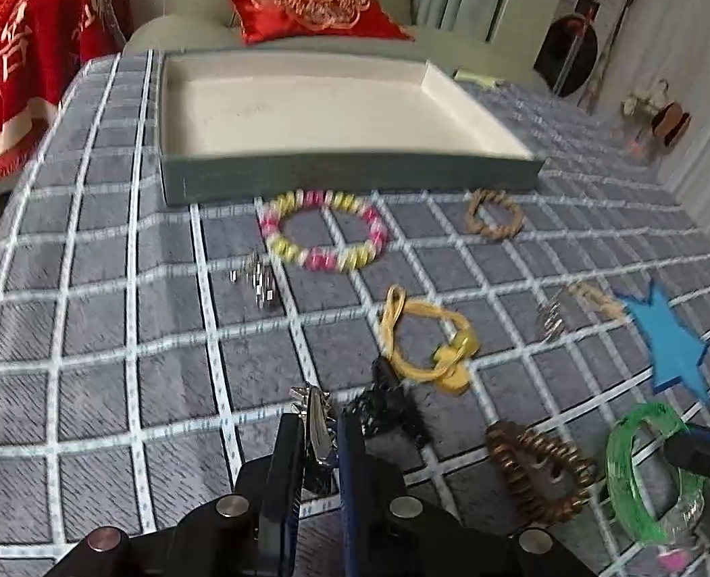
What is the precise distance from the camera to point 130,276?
0.195 meters

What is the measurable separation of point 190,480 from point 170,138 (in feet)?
0.800

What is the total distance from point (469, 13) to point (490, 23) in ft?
0.322

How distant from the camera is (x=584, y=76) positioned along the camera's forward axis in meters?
1.789

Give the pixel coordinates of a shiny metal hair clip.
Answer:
(315,432)

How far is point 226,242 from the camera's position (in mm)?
223

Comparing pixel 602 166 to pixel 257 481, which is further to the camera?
pixel 602 166

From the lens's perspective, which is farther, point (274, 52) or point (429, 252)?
point (274, 52)

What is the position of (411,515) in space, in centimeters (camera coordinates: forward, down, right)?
(7.4, 4.5, 1.2)

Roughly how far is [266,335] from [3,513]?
0.478 ft

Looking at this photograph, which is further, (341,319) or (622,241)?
(622,241)

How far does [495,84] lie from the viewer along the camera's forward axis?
559mm

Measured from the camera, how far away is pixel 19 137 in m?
0.611

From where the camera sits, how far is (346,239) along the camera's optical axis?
24.4 centimetres

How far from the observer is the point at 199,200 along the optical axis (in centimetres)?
23.5

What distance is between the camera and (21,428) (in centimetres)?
12.8

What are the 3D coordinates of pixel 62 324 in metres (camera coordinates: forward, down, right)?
(0.167, 0.015, -0.142)

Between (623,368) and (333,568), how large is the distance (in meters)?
0.216
